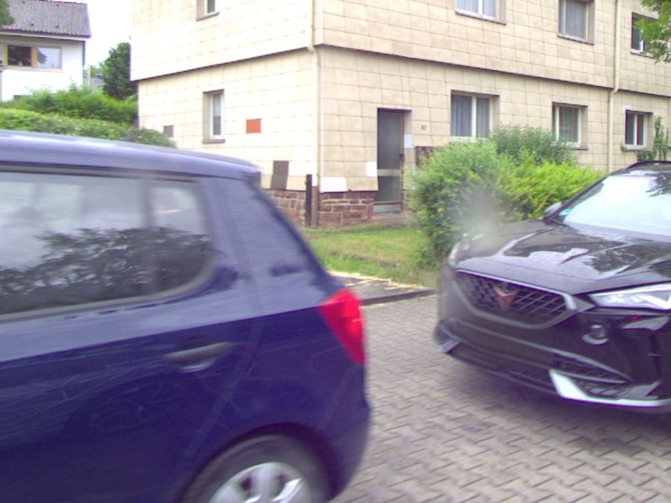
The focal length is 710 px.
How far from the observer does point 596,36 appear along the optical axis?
58.0ft

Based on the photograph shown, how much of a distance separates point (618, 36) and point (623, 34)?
0.21m

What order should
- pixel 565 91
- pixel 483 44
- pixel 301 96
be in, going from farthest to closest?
pixel 565 91, pixel 483 44, pixel 301 96

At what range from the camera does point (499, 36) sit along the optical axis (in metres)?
15.3

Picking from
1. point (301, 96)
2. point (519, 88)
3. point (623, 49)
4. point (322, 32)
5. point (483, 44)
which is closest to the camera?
point (322, 32)

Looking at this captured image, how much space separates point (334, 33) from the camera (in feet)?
40.8

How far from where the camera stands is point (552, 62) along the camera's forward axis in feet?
54.3

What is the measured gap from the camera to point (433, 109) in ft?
47.1

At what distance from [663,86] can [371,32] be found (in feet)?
37.6

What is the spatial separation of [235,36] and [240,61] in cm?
51

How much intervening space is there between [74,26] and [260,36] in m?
29.9

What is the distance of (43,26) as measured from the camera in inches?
1532

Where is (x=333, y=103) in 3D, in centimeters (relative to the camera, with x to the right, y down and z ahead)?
(-3, -258, 1277)

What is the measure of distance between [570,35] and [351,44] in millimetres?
7129

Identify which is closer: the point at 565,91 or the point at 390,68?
the point at 390,68

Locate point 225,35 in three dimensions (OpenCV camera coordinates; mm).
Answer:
(-2293, -4361, 14810)

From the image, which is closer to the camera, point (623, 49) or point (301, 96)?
point (301, 96)

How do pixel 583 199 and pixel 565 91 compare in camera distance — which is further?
pixel 565 91

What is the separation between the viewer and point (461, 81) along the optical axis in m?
14.8

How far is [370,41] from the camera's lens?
42.5 ft

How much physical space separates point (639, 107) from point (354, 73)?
35.1 feet

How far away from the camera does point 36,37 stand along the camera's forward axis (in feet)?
128

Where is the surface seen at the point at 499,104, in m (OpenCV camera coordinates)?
(3.72, -3.21, 15.75)
